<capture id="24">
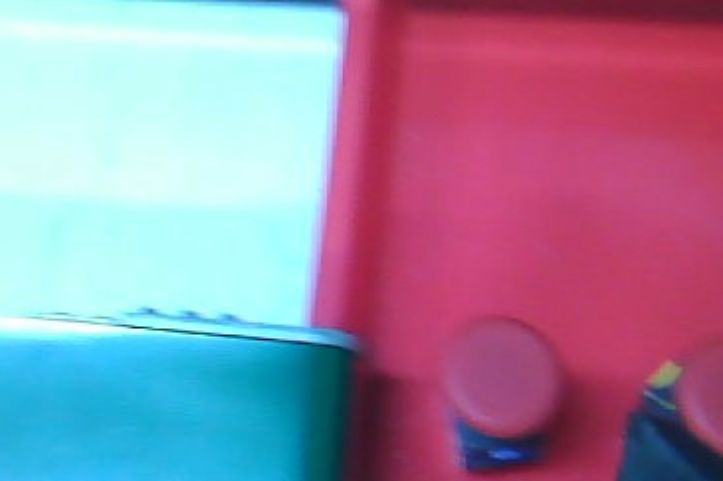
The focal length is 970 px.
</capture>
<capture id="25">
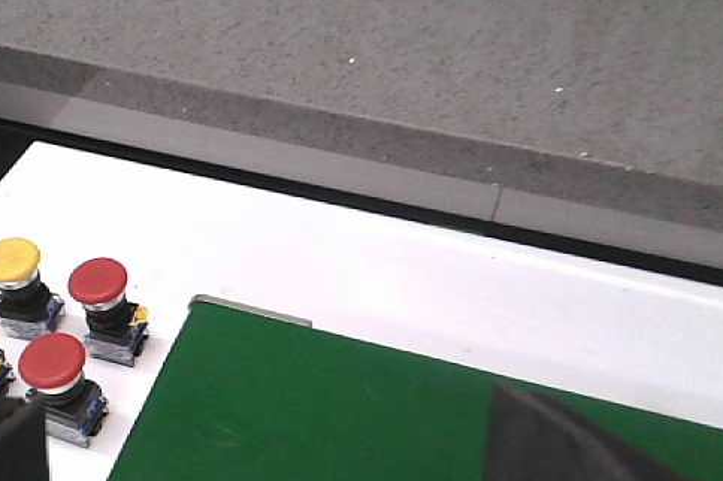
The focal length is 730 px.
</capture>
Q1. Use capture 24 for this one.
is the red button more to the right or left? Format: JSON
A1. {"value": "right"}

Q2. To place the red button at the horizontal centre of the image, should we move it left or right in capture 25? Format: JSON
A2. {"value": "right"}

